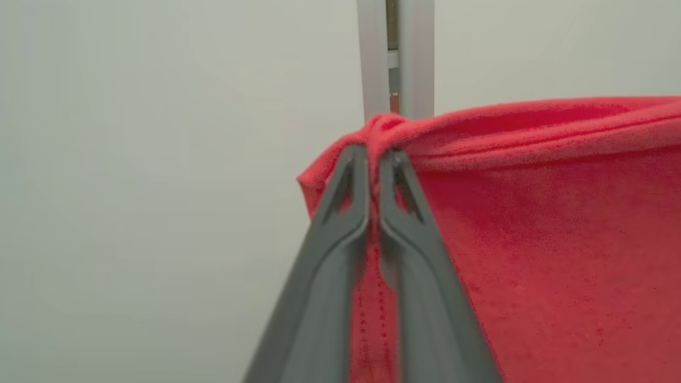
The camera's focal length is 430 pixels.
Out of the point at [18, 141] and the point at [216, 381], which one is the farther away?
The point at [216, 381]

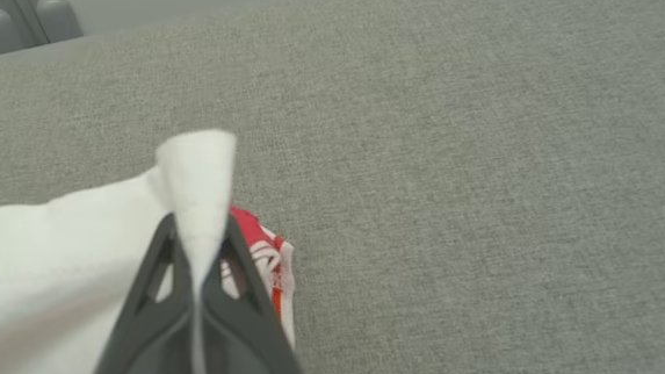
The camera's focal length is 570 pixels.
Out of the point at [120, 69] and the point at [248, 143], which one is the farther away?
The point at [120, 69]

